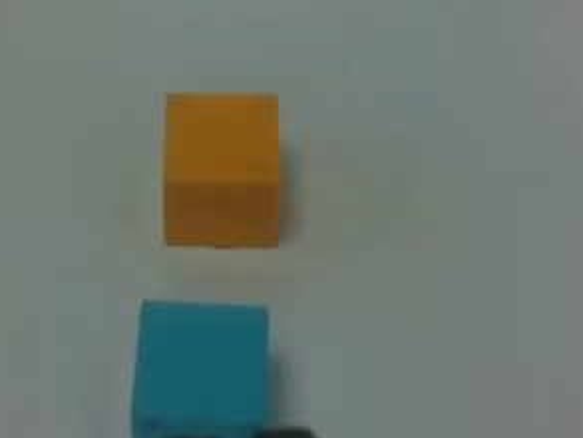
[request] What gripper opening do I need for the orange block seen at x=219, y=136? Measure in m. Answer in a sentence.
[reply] The true width of the orange block seen at x=219, y=136 is 0.039 m.
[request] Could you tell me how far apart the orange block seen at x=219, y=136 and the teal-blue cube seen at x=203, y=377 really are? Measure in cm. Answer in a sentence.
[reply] distance from the orange block seen at x=219, y=136 to the teal-blue cube seen at x=203, y=377 is roughly 9.5 cm
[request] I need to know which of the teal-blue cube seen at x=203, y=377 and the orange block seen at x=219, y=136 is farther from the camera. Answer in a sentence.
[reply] Out of the teal-blue cube seen at x=203, y=377 and the orange block seen at x=219, y=136, the one further from the camera is the orange block.
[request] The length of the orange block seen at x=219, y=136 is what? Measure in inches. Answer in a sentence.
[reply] A ruler laid along the orange block seen at x=219, y=136 would read about 2.2 in.
